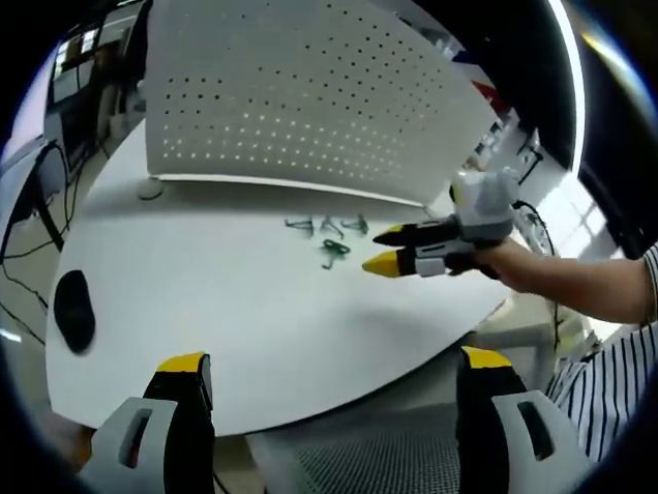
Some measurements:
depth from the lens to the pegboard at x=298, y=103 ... 11.3 in.
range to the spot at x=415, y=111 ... 13.6 in.
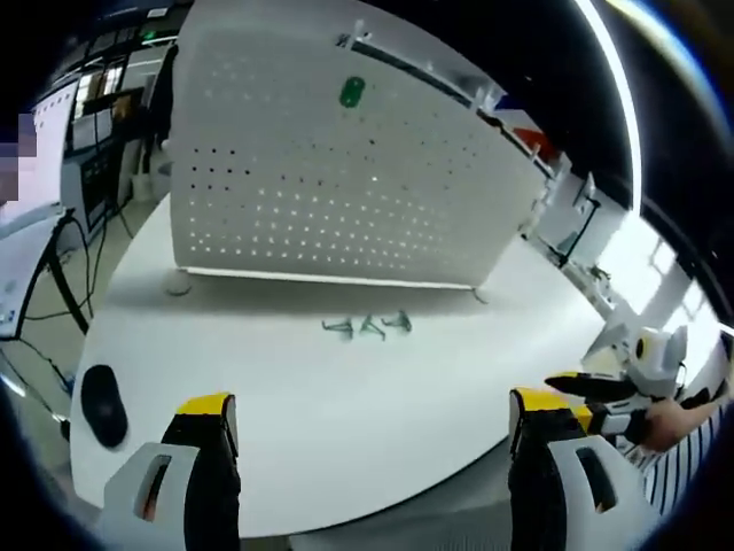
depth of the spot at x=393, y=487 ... 8.0 in.
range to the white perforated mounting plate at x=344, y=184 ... 13.1 in.
